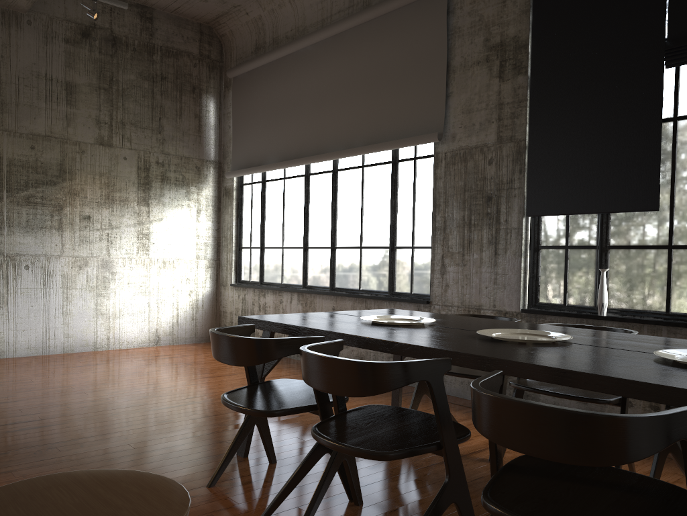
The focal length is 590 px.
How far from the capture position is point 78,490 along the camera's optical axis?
1139 millimetres

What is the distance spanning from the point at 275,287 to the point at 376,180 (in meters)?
2.41

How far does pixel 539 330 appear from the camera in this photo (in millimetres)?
3605

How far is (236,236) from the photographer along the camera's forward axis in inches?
388

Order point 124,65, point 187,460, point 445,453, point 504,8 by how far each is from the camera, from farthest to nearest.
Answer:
point 124,65
point 504,8
point 187,460
point 445,453

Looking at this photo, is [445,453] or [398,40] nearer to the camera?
[445,453]

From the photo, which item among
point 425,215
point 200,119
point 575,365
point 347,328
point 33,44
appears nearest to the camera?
point 575,365

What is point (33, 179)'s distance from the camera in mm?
8176

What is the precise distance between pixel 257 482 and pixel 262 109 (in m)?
6.59

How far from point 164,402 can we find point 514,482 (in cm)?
427

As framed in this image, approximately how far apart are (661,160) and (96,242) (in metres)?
7.37

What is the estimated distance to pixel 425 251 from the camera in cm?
682

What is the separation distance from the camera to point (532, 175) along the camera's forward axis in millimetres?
5695

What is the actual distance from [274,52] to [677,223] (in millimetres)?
6020

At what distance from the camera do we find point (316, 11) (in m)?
8.15

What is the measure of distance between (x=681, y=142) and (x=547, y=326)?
204 centimetres

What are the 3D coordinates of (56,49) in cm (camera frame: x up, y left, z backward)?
(318, 402, -831)

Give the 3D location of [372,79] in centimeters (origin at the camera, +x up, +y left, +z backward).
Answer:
(242, -35, -729)

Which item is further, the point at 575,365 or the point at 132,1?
the point at 132,1

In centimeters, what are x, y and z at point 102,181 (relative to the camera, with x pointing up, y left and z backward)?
(142, 357, -879)

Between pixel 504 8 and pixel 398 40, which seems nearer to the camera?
pixel 504 8

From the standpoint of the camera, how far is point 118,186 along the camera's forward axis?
29.4ft

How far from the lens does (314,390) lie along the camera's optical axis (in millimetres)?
3366
